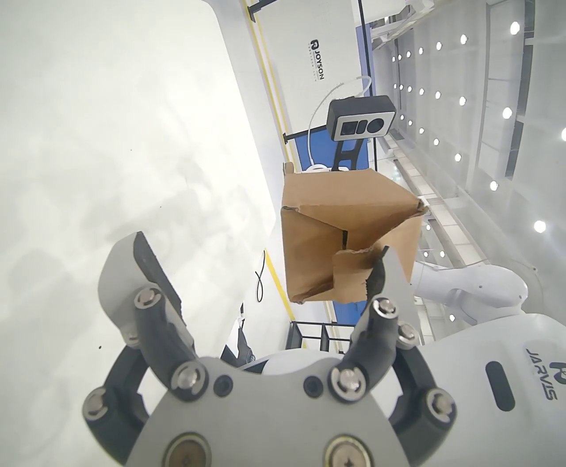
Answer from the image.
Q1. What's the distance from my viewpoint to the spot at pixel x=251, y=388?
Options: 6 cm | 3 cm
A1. 6 cm

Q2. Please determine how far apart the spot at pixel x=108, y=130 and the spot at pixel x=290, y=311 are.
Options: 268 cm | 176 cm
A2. 268 cm

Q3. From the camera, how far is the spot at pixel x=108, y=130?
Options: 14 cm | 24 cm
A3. 24 cm

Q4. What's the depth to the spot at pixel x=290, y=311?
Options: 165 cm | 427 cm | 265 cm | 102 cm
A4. 265 cm

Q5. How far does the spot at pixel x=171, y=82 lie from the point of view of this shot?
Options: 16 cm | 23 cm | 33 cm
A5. 33 cm

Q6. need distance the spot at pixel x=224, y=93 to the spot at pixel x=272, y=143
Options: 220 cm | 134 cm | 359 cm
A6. 220 cm

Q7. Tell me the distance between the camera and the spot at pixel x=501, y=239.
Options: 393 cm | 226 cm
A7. 393 cm

